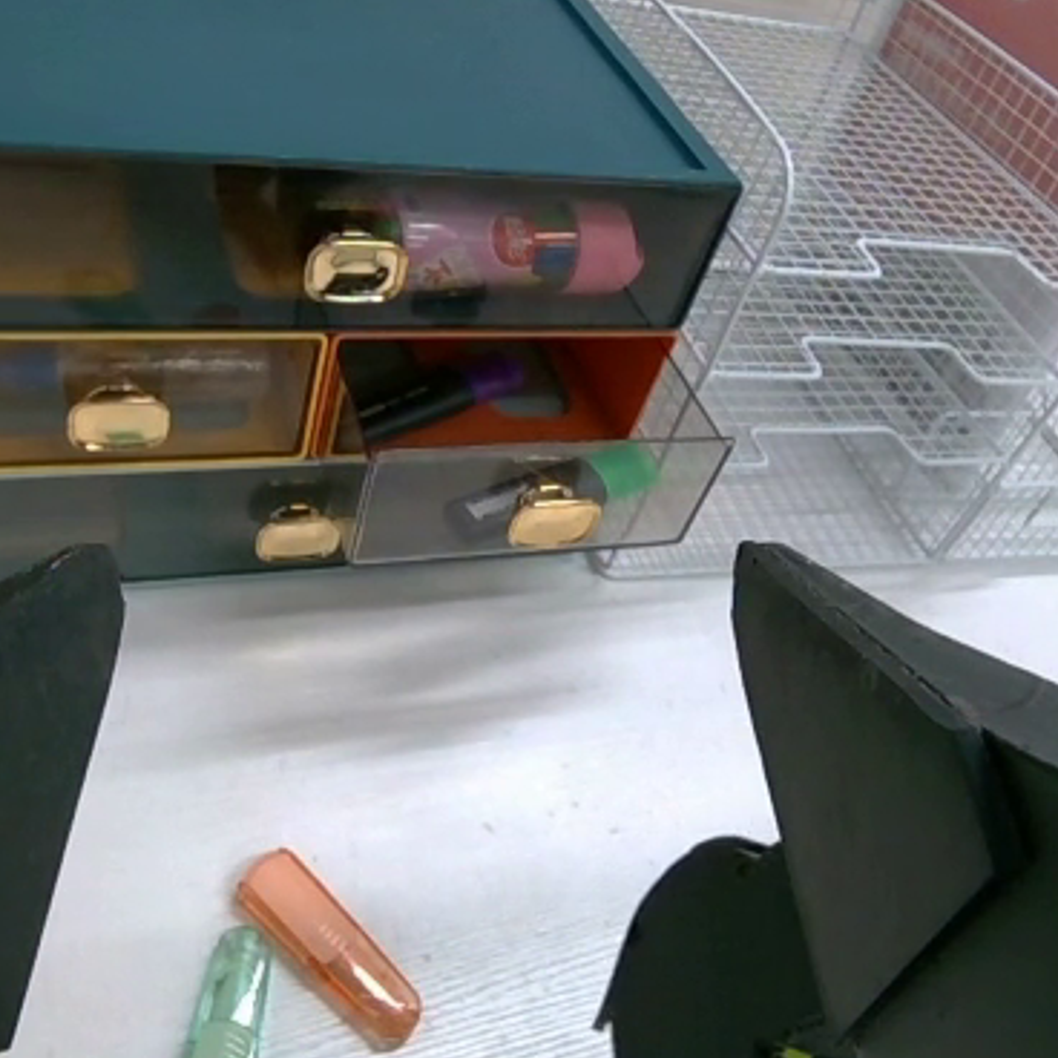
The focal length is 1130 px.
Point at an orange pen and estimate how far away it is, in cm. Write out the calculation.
Pixel: (286, 901)
Edge pixels: (252, 865), (412, 1030)
Span in pixels = √((412 − 252)² + (1030 − 865)²) = 230 px
Actual span ≈ 8.4 cm
Distance = focal length × actual span / span in pixels = 1130 × 8.4 / 230 = 41.3 cm
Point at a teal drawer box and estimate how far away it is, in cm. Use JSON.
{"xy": [145, 119], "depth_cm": 39.4}
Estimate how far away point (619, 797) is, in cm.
50.8
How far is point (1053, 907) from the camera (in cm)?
6.8
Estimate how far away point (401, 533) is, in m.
0.50
